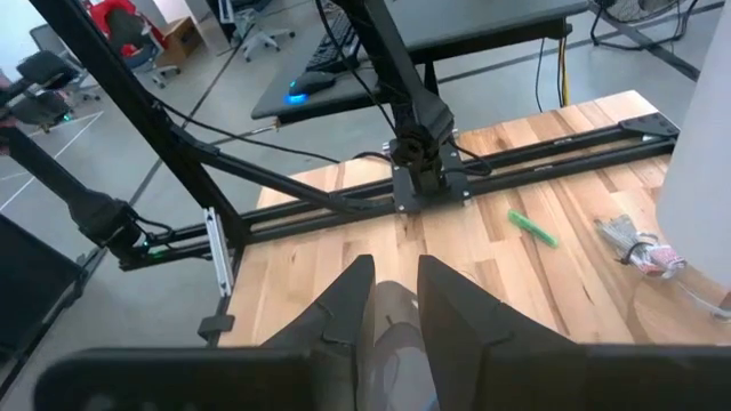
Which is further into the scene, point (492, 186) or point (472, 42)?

point (472, 42)

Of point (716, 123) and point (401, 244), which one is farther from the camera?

point (401, 244)

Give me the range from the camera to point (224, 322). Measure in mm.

581

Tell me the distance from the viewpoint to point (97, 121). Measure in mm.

4370

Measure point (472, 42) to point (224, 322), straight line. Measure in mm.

707

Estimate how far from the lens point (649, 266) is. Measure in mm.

402

